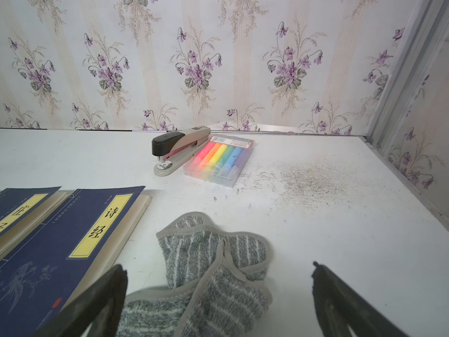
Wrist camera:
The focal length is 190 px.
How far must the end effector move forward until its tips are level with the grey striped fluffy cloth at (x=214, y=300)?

4.1cm

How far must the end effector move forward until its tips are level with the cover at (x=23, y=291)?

5.7cm

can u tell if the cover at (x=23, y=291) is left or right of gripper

left

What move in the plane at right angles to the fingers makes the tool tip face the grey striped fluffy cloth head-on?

right: 0.1cm, down: 8.9cm

